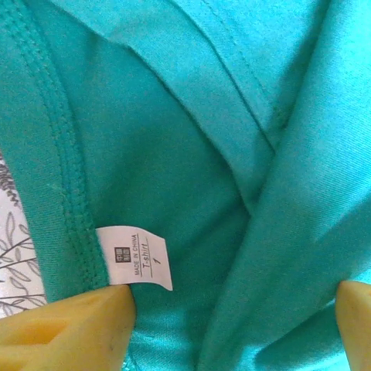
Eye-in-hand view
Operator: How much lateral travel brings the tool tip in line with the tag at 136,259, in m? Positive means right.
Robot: -0.028
